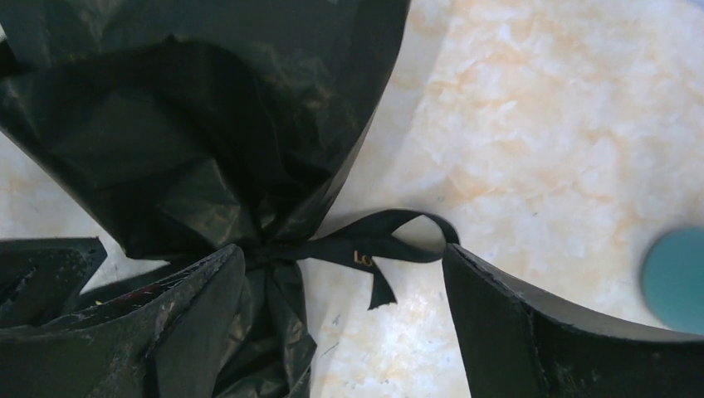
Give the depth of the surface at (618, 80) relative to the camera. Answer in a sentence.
From the lens, the surface at (618, 80) is about 32.6 centimeters away.
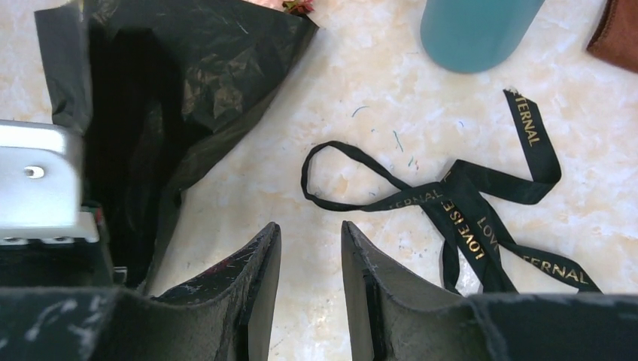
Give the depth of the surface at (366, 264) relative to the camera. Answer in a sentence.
From the lens, the surface at (366, 264) is about 9.3 centimeters away.
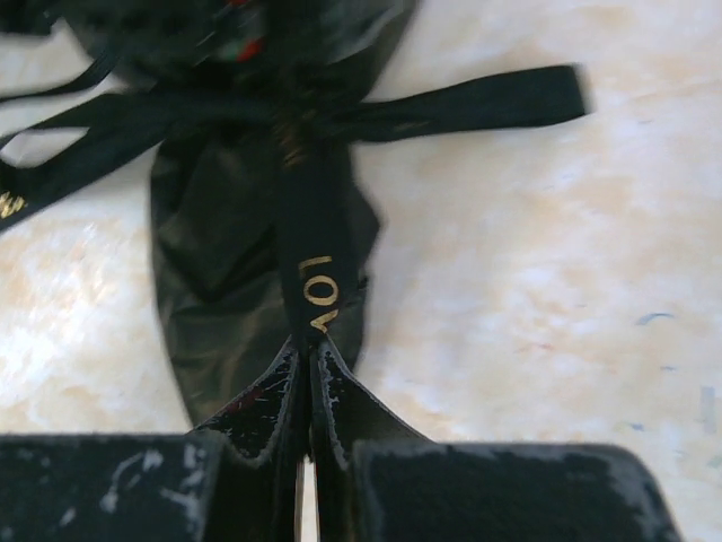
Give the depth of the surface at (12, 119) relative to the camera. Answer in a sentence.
From the lens, the surface at (12, 119) is about 25.7 centimeters away.
